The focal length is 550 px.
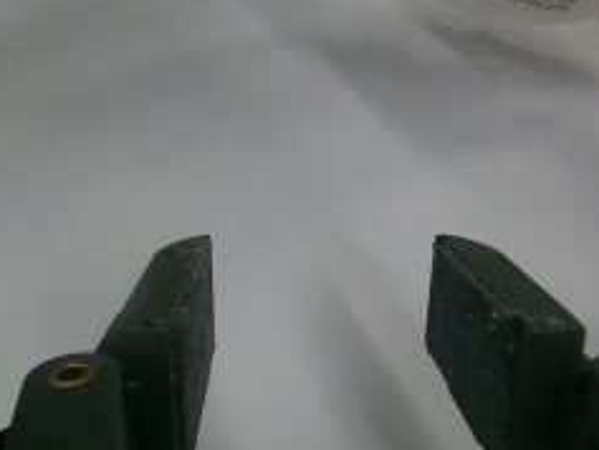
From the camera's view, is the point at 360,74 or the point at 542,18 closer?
the point at 542,18

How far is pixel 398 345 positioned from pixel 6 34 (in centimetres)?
23.7

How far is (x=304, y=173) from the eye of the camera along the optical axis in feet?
0.61

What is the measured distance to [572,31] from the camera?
19.7 centimetres

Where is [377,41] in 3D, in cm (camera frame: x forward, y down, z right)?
(21.2, -6.9, 2.9)

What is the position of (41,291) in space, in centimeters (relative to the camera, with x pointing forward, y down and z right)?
(18.0, 2.3, -8.7)

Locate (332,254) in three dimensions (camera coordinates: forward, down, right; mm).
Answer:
(167, 9, 10)

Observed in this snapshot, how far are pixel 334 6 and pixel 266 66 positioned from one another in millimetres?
40

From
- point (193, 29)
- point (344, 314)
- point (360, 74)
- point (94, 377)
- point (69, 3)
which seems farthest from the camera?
point (69, 3)

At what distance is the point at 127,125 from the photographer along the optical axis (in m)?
0.21

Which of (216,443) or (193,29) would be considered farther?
(193,29)

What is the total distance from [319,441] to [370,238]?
2.40 inches

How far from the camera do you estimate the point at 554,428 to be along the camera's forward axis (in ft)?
0.23

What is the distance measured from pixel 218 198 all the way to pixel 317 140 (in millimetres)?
39

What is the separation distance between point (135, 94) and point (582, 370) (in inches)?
7.71

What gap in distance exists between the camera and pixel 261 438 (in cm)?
14.2

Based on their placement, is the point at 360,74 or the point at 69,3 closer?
the point at 360,74

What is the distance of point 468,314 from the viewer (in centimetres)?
8.3

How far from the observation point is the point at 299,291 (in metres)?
0.16

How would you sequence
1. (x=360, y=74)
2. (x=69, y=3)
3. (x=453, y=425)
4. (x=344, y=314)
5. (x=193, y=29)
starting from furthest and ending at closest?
(x=69, y=3), (x=193, y=29), (x=360, y=74), (x=344, y=314), (x=453, y=425)

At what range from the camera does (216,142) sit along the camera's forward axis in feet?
0.66

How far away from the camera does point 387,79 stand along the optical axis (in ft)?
0.66

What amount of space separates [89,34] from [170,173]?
3.87 inches
